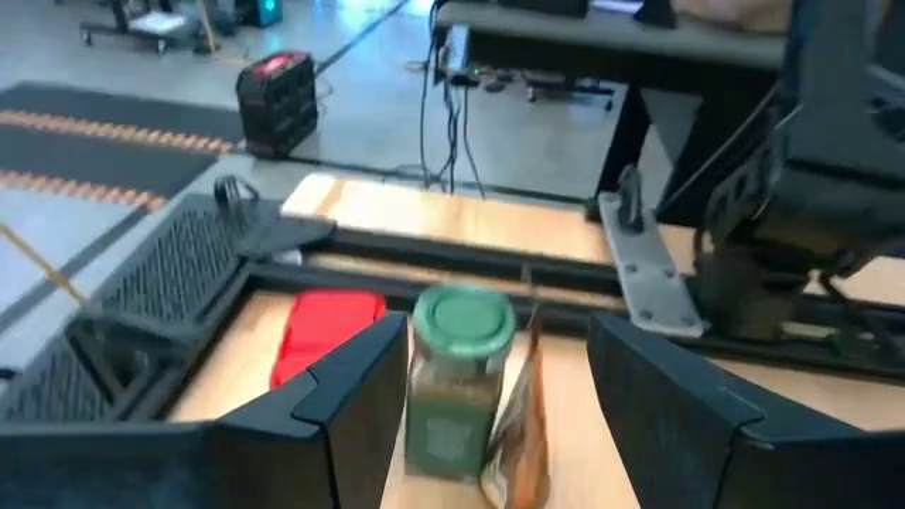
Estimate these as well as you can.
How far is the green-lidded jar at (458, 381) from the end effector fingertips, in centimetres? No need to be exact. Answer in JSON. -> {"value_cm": 9}
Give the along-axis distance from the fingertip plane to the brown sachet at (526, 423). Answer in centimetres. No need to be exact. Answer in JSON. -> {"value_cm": 5}
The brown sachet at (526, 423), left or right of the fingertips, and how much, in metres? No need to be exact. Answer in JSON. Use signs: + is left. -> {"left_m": -0.02}
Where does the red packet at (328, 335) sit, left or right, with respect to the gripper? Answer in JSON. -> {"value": "left"}
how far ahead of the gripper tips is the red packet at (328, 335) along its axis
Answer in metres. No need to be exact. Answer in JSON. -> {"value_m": 0.09}
